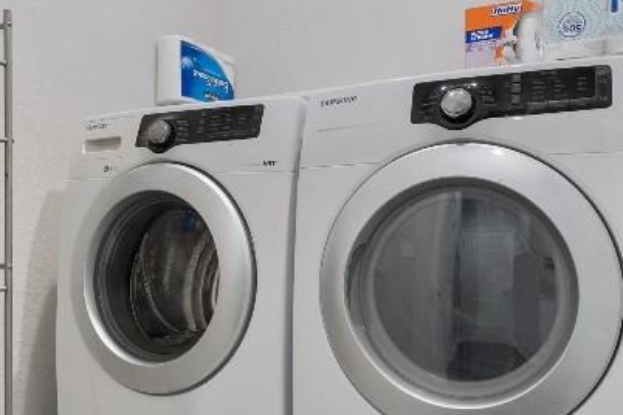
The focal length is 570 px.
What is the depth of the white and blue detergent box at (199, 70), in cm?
159.4
